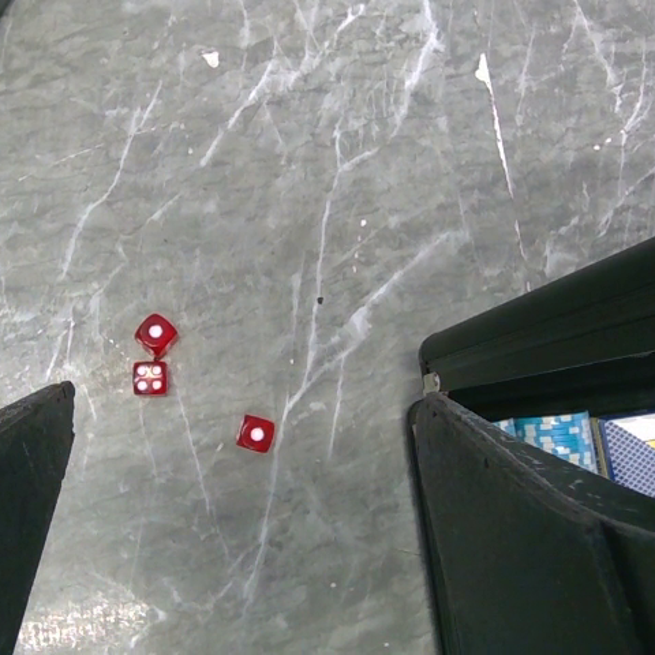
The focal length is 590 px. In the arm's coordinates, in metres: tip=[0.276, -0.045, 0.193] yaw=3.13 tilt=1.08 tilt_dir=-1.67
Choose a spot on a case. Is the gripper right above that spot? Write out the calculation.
Case: pixel (646, 295)
Going straight down, the gripper lands at: (205, 423)
Offset right in the picture ≈ 0.104 m
Offset up in the picture ≈ 0.028 m
Picture right, in the arm's axes = (cos(yaw), sin(yaw)) = (cos(3.13), sin(3.13)) = (-1.000, 0.012)
Picture up, in the arm's axes = (-sin(yaw), cos(yaw)) = (-0.012, -1.000)
Move = offset right × picture right + offset up × picture up = 0.104 × (-1.000, 0.012) + 0.028 × (-0.012, -1.000) = (-0.104, -0.027) m
New position = tip + move = (0.276, -0.045) + (-0.104, -0.027) = (0.172, -0.072) m
Distance to move = √((-0.104)² + (-0.027)²) = 0.107 m
Lined up (within 0.02 m)? 0.107 ≥ 0.02, so no
